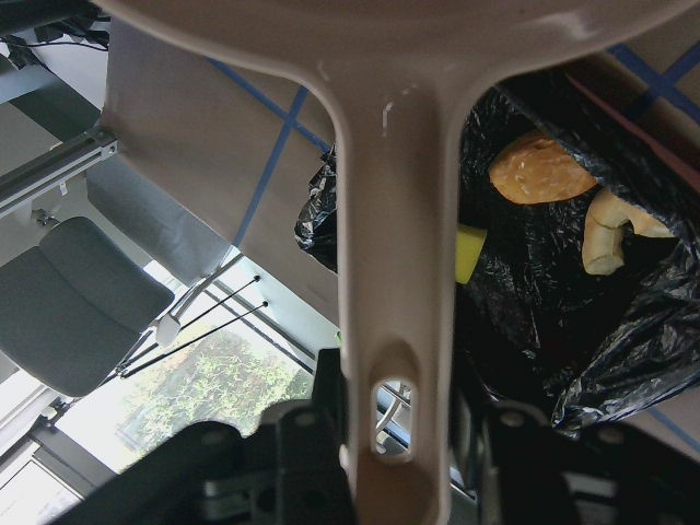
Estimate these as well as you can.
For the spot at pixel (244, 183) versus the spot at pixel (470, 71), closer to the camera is the spot at pixel (470, 71).
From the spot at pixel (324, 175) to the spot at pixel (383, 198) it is 330mm.
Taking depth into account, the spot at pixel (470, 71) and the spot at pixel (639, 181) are 236mm apart.
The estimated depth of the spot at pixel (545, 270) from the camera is 466mm.
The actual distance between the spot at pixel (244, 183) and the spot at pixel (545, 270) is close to 352mm.
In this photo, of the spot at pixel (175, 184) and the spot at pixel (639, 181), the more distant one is the spot at pixel (175, 184).
